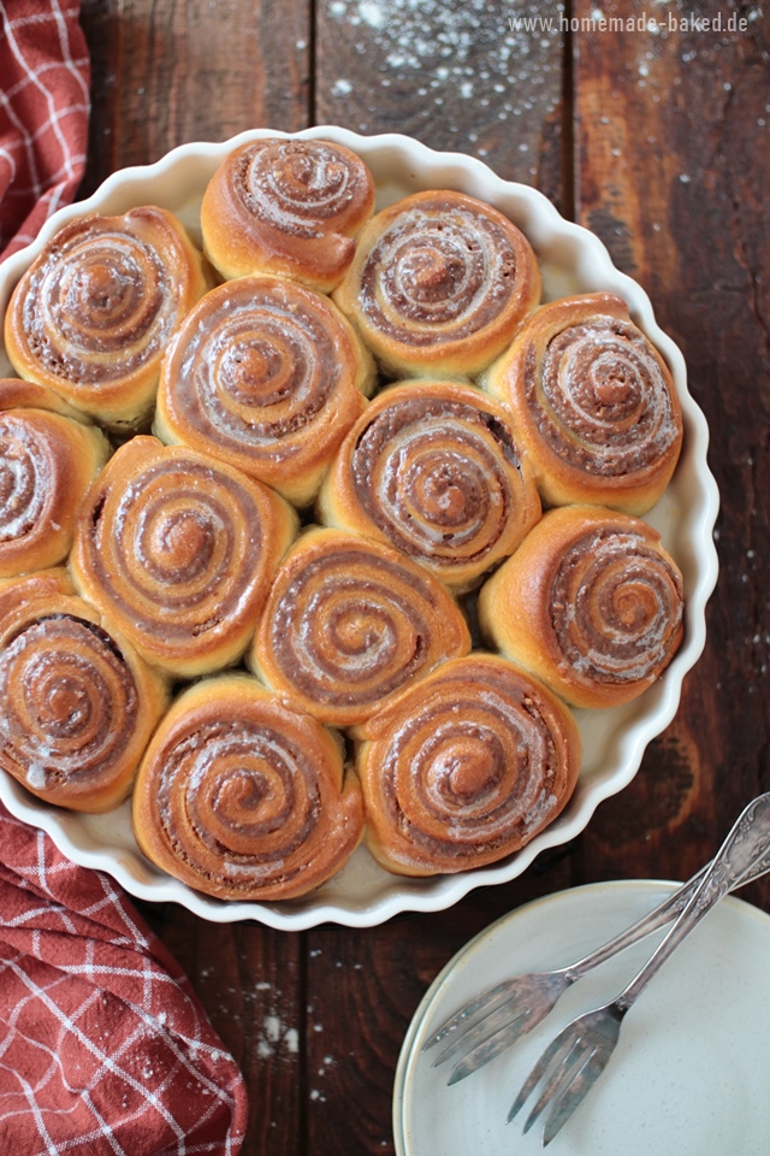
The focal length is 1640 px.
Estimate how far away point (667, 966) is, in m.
0.64
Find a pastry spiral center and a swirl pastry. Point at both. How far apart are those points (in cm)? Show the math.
Pastry spiral center: pixel (436, 479), depth ≈ 56.1 cm
Swirl pastry: pixel (178, 553), depth ≈ 55.7 cm
Gap in the image plane ≈ 9.1 cm
Depth gap = 56.1 - 55.7 = 0.4 cm
Straight-line distance = √(gap in the image plane² + depth gap²) = √(9.1² + 0.4²) = 9.1 cm
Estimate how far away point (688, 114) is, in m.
0.69
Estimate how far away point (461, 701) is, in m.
0.57
